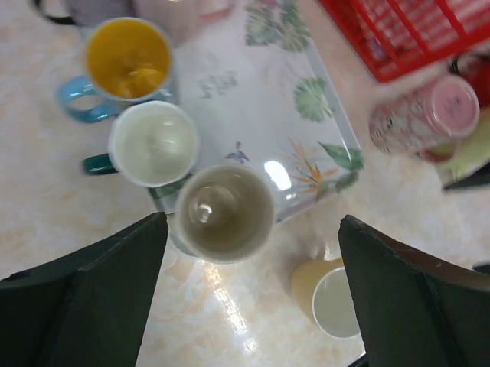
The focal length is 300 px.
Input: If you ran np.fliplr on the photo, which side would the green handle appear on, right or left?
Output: right
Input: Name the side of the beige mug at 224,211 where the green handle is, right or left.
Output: left
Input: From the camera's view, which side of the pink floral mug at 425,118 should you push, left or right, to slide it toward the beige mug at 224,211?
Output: right
